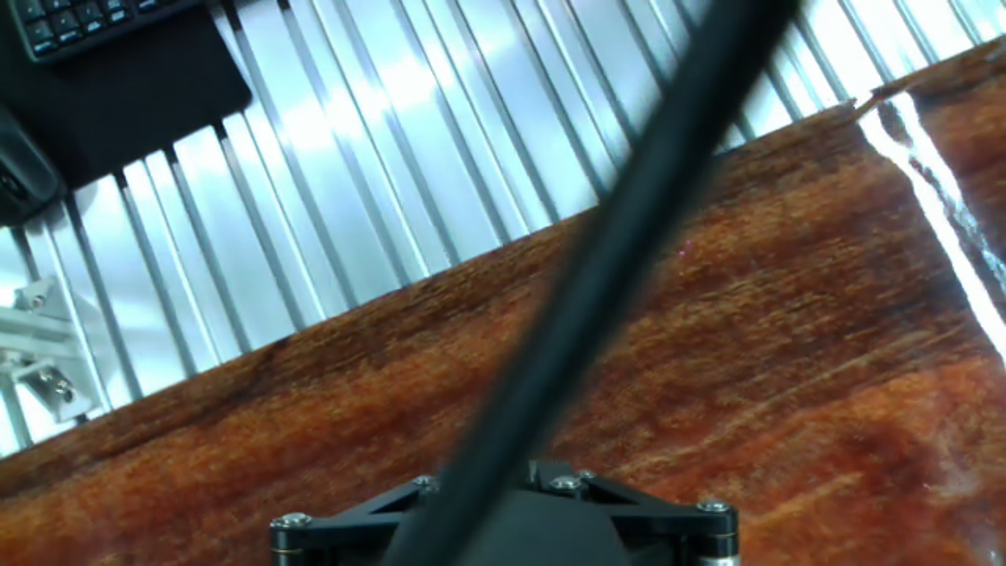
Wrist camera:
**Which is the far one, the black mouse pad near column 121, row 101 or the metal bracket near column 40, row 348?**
I think the black mouse pad.

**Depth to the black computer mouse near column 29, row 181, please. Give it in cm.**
The depth is 49.6 centimetres.

